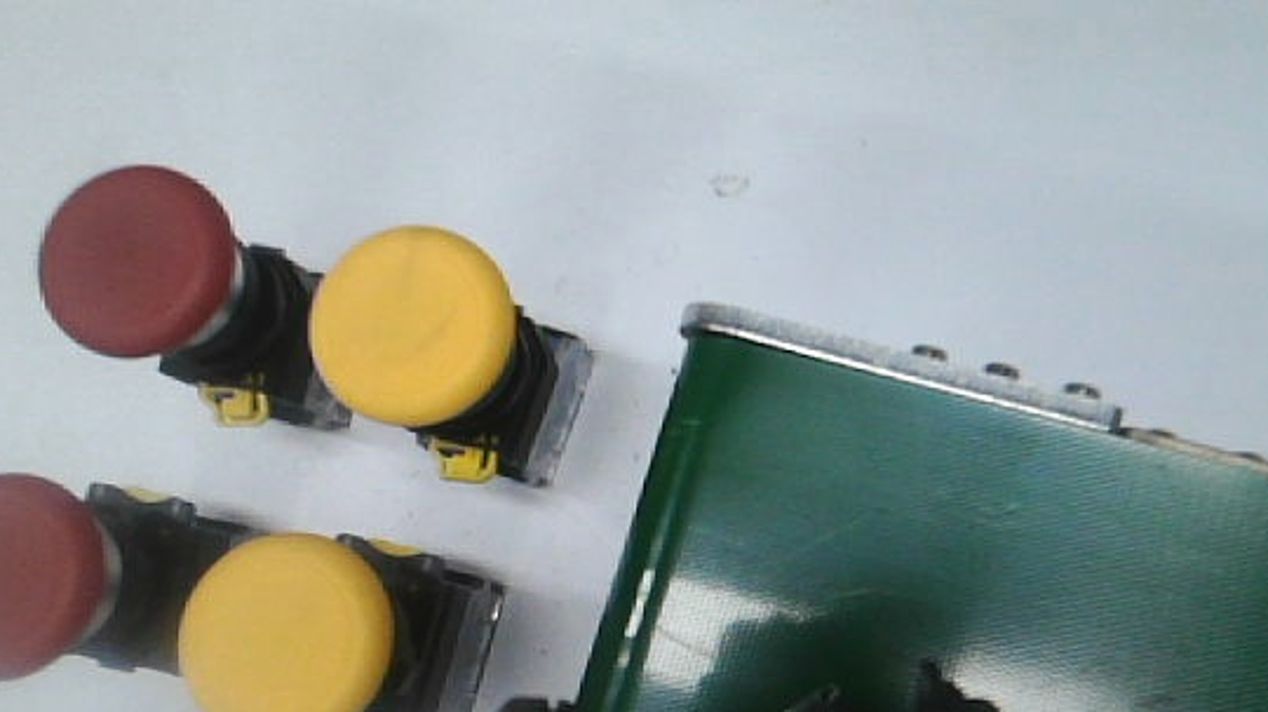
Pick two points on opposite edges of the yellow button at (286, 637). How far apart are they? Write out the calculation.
Physical size: about 3.7 cm
Edge pixels: (214, 565), (360, 711)
Size in pixels = sqrt((360 - 214)^2 + (711 - 565)^2) = 206 px
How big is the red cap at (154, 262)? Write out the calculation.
Physical size: about 3.7 cm
Edge pixels: (41, 262), (233, 262)
Size in pixels = 233 - 41 = 192 px
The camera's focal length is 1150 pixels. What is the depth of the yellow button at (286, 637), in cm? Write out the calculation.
Depth = focal length * physical size / size in pixels = 1150 * 3.7 / 206 = 20.7 cm
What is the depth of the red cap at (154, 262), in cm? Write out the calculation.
Depth = focal length * physical size / size in pixels = 1150 * 3.7 / 192 = 22.2 cm
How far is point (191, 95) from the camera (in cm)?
30.6
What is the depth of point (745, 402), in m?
0.21
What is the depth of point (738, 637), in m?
0.20
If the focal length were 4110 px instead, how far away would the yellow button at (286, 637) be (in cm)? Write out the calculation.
Depth = focal length * physical size / size in pixels = 4110 * 3.7 / 206 = 73.8 cm
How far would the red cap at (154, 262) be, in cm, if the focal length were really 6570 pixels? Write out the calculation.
Depth = focal length * physical size / size in pixels = 6570 * 3.7 / 192 = 126.6 cm
